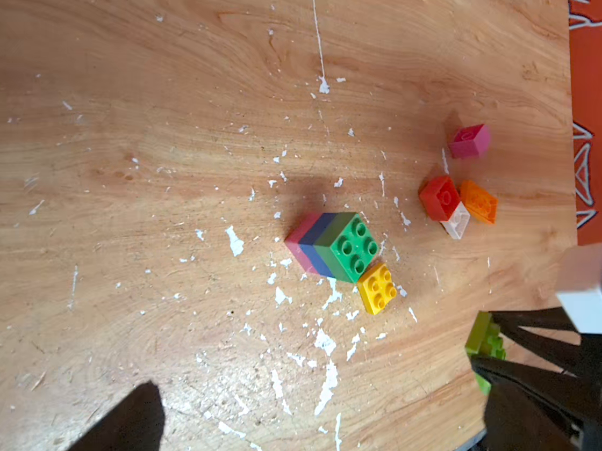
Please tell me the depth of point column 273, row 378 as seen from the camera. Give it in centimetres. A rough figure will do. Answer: 27 centimetres.
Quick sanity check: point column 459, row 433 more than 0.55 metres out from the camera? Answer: No.
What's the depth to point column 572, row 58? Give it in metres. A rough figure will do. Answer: 0.65 metres.
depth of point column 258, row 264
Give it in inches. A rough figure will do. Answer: 10 inches.
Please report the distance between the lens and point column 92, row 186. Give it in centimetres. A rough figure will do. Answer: 21 centimetres.
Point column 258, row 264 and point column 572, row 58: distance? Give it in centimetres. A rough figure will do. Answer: 75 centimetres.
